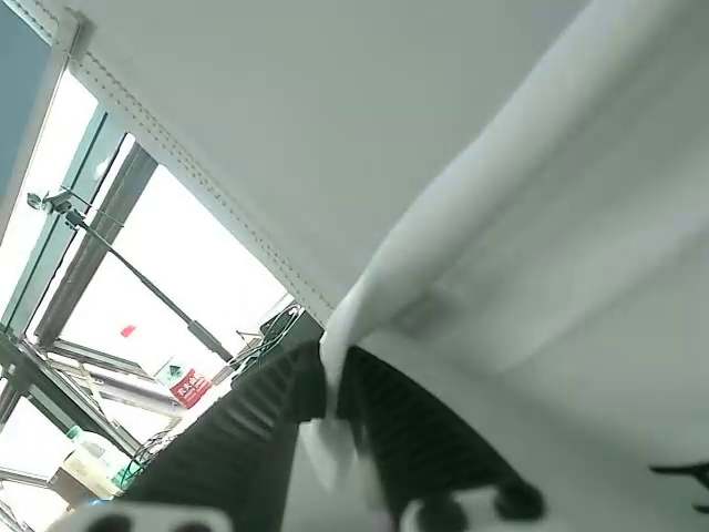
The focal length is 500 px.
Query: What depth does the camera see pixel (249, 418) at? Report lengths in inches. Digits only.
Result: 3.9
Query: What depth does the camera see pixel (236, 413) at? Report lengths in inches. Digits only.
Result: 3.9
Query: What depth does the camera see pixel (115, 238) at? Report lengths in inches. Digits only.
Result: 104.6
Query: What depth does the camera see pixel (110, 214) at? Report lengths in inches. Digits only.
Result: 102.3
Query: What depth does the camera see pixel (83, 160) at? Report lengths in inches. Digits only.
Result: 95.5
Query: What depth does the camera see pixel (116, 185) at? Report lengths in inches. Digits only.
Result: 98.8
